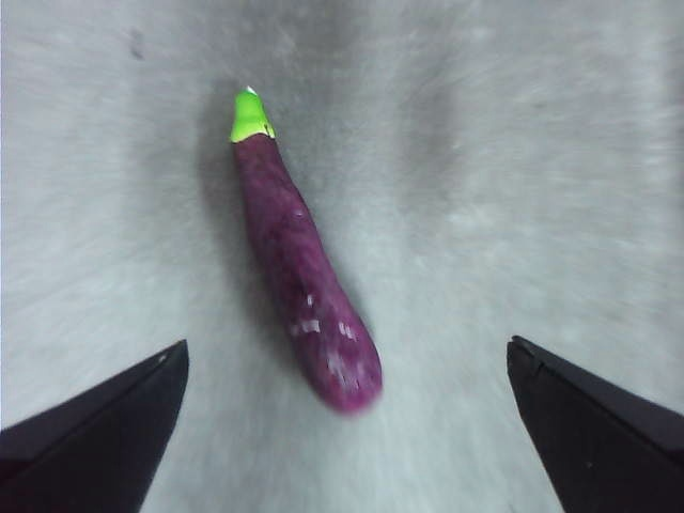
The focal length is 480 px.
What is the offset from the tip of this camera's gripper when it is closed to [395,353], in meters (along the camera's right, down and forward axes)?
(0.027, 0.029, 0.150)

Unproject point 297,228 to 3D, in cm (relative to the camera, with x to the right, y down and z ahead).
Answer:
(-2.7, -1.5, 24.5)

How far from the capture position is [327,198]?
28.1cm

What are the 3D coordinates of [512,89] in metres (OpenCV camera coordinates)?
(0.103, -0.107, 0.311)

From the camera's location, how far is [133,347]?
0.253 m

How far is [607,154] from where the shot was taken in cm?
32.1

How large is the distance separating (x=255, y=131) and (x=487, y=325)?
0.176 meters

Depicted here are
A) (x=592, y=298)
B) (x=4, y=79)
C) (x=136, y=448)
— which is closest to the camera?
(x=136, y=448)

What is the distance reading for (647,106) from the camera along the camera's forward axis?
33.1cm

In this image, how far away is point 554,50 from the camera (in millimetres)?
319

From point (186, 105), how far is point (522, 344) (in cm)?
22.2

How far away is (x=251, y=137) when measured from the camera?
0.254m

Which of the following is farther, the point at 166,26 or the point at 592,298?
the point at 592,298

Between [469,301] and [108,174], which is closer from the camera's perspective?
[108,174]

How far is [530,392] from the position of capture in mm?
120

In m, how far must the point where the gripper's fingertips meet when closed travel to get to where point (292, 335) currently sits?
0.117

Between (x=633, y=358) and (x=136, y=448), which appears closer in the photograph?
(x=136, y=448)

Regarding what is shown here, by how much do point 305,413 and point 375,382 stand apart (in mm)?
48

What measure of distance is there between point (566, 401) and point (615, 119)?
283 mm

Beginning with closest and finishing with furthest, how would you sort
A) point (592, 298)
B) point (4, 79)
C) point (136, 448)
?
point (136, 448), point (4, 79), point (592, 298)

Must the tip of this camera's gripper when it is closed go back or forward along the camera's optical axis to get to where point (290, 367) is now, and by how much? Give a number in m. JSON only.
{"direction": "forward", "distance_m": 0.137}

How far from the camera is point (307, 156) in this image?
28.0cm

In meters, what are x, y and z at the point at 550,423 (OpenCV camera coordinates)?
(0.046, 0.038, 0.112)

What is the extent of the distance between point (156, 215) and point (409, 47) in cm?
18.0

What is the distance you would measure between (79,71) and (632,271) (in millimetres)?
350

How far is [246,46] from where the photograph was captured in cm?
27.8

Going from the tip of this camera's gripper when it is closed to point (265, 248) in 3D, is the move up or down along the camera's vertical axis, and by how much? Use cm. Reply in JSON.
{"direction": "up", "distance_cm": 3.1}
